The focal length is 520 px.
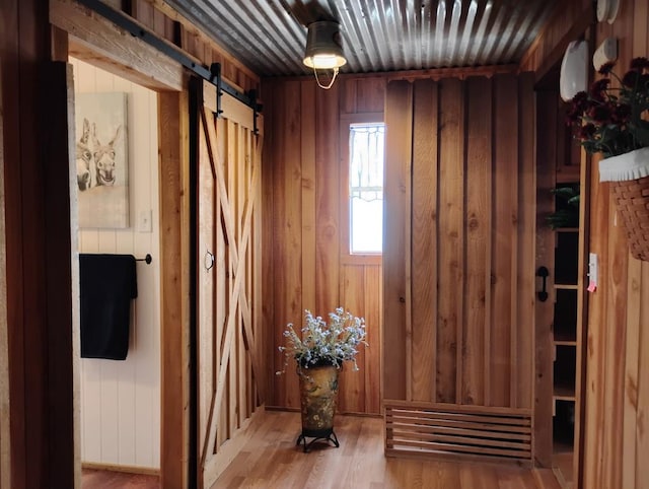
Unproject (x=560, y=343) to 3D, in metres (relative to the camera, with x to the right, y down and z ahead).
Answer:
(1.38, 0.58, 3.02)

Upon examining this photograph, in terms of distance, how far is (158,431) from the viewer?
2.96m

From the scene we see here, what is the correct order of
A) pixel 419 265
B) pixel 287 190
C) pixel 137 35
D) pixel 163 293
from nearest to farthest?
pixel 137 35
pixel 163 293
pixel 419 265
pixel 287 190

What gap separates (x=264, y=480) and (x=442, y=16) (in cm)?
268

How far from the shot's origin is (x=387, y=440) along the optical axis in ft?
10.3

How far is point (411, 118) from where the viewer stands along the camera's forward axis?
3.05 meters

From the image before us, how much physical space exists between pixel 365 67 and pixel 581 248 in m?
2.13

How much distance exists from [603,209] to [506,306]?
126cm

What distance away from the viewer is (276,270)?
12.8 feet

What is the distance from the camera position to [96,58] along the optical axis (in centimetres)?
199

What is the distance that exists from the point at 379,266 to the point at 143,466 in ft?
6.51

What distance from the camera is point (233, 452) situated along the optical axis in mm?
3160

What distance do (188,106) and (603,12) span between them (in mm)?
1859

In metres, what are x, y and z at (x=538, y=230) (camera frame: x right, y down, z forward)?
(1.22, -0.08, 2.94)

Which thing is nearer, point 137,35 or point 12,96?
point 12,96

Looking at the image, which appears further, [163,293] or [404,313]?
[404,313]

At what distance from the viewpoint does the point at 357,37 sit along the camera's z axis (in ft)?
9.78

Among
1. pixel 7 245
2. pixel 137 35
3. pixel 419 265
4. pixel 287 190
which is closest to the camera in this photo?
pixel 7 245

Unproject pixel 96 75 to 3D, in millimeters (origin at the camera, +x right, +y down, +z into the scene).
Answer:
(-1280, -949, 2906)

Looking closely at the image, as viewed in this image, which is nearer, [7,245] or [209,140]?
[7,245]

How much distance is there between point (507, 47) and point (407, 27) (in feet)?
2.45

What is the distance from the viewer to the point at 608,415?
1.76 m

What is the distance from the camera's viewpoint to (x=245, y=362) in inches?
138
